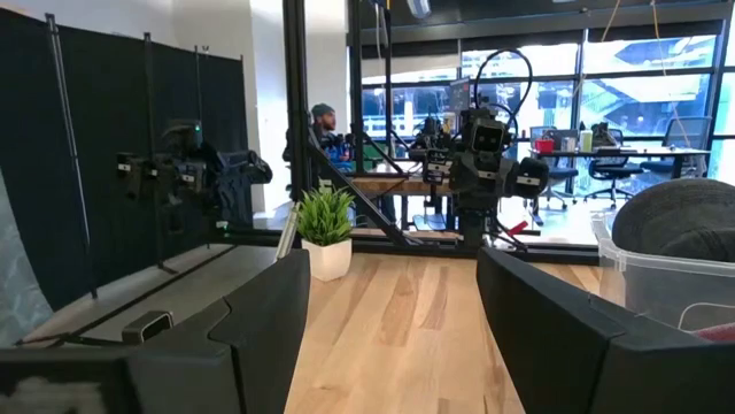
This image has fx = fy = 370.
- fingertip-to-dark hat at (674, 222) lateral offset (centimetres): right: 32.5
- the dark hat at (674, 222) forward distance from tips along the tool axis (centimetres): 27.5
